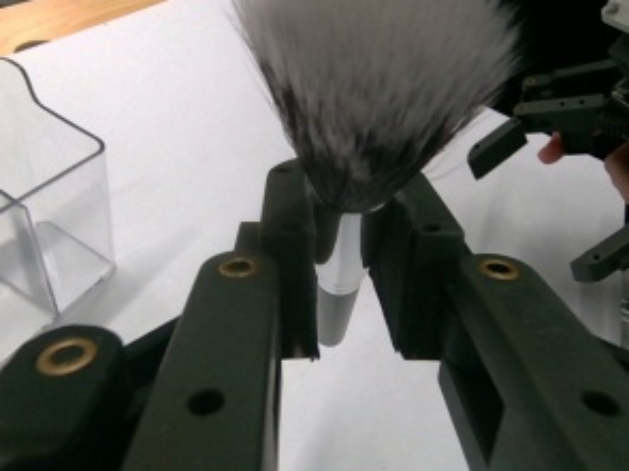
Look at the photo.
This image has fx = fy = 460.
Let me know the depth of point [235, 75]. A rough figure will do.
42 cm
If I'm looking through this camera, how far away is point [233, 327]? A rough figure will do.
6 cm
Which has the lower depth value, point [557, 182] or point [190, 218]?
point [190, 218]
